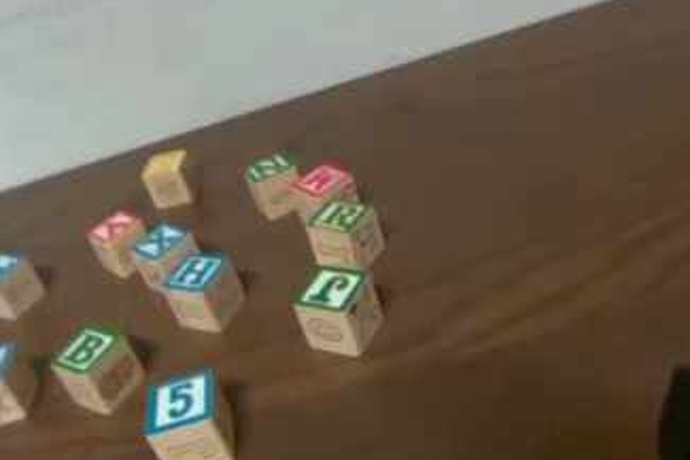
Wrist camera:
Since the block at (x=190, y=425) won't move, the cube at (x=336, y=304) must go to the left in the image to meet it.
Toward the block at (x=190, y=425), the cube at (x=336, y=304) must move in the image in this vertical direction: down.
